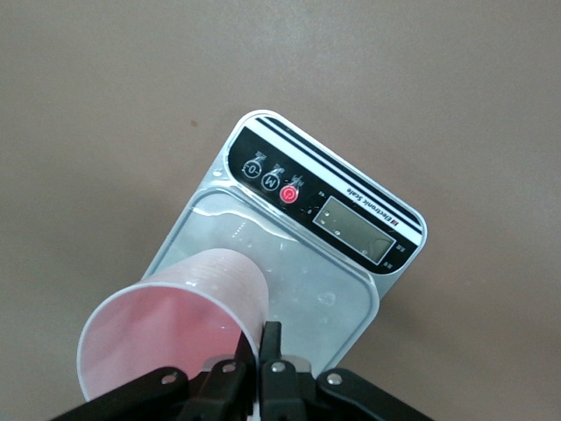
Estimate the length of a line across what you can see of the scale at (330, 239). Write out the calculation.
Physical size: about 14.0 cm
Edge pixels: (198, 187), (378, 300)
Apparent size = sqrt((378 - 198)^2 + (300 - 187)^2) = 213 px
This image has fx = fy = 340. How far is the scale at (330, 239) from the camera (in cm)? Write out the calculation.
Depth = focal length * physical size / apparent size = 340 * 14.0 / 213 = 22.3 cm
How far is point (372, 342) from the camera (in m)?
0.27
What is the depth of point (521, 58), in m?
0.22
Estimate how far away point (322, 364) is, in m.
0.24
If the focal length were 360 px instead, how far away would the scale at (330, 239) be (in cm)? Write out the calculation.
Depth = focal length * physical size / apparent size = 360 * 14.0 / 213 = 23.7 cm
